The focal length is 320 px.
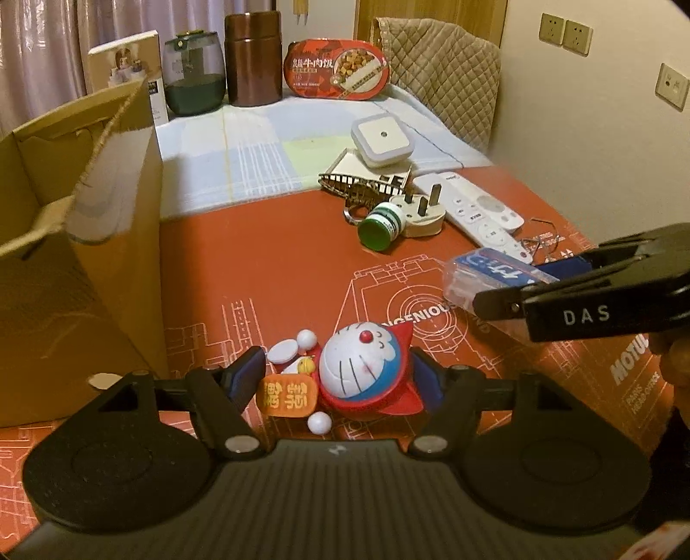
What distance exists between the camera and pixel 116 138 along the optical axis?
152 mm

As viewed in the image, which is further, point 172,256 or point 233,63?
point 233,63

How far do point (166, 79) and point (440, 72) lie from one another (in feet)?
2.08

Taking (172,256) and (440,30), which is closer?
(172,256)

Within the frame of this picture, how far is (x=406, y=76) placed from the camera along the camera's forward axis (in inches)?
25.65

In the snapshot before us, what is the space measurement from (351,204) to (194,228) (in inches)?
5.97

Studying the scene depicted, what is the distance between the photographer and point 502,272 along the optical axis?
19.1 centimetres

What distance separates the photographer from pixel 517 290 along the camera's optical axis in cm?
14.9

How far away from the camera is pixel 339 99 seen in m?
0.58

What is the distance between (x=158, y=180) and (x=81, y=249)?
261 mm

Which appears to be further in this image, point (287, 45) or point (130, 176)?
point (287, 45)

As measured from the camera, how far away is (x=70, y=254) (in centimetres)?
8.6

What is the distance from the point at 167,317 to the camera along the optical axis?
211 millimetres

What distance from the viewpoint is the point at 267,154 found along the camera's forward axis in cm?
39.3

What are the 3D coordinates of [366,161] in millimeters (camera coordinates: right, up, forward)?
(33, 131, 360)

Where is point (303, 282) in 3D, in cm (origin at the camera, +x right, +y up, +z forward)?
(-2.5, -0.6, 24.2)

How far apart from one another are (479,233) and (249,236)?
0.21 meters

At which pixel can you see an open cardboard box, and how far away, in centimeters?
(77, 258), 8.9 centimeters
